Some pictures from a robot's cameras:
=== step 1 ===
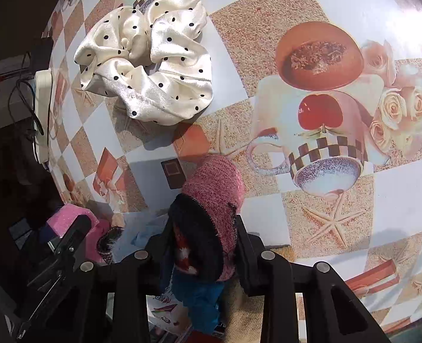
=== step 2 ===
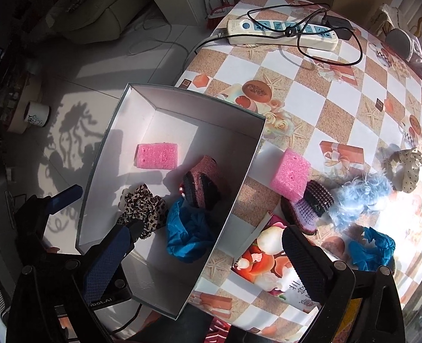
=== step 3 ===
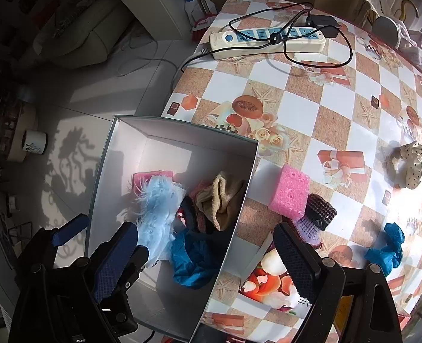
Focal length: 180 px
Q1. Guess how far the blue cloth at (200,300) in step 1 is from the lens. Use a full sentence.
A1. The distance from the camera to the blue cloth at (200,300) in step 1 is 3.9 inches.

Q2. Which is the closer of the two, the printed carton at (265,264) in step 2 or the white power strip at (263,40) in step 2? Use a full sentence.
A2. Measured from the camera, the closer of the printed carton at (265,264) in step 2 and the white power strip at (263,40) in step 2 is the printed carton.

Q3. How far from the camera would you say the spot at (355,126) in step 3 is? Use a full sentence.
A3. In camera coordinates, the spot at (355,126) in step 3 has a depth of 9.4 inches.

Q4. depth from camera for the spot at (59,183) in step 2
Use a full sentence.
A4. In camera coordinates, the spot at (59,183) in step 2 has a depth of 45.5 inches.

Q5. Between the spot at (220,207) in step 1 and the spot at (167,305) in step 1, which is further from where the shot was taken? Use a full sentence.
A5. Between the spot at (167,305) in step 1 and the spot at (220,207) in step 1, the greater distance from the camera belongs to the spot at (167,305) in step 1.

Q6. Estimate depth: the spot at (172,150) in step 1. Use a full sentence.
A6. The spot at (172,150) in step 1 has a depth from the camera of 5.5 inches.

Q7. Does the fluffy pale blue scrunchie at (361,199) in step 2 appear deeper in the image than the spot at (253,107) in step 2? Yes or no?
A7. No.

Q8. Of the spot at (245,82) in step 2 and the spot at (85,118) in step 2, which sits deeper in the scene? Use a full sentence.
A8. Between the spot at (245,82) in step 2 and the spot at (85,118) in step 2, the one lying at greater depth is the spot at (85,118) in step 2.

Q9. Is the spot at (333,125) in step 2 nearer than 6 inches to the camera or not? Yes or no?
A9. No.

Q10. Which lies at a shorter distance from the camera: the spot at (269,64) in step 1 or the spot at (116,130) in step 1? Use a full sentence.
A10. Looking at the spot at (269,64) in step 1 and the spot at (116,130) in step 1, the camera sits closer to the spot at (269,64) in step 1.

